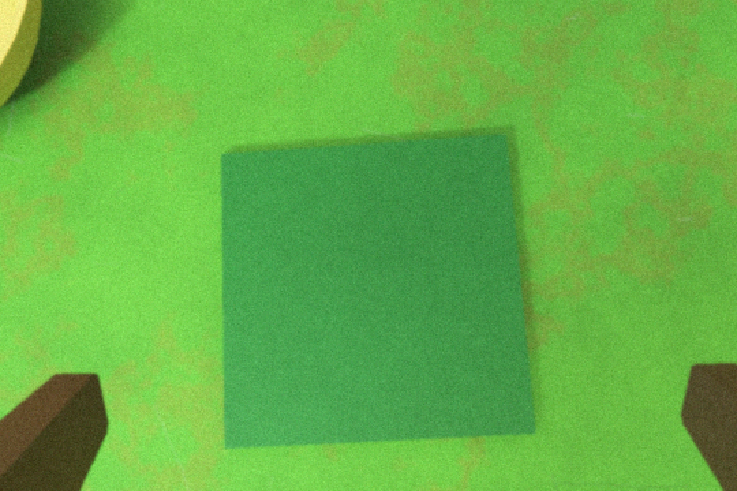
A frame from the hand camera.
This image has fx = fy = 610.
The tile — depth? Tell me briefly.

About 8.3 in.

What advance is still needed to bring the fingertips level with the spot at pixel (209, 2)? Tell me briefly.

6.5 in.

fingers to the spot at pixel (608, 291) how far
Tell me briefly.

Roughly 5.0 in.

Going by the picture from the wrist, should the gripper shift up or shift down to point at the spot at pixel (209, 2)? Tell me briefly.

Up in the wrist-cam view.

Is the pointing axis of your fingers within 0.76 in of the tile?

Nope

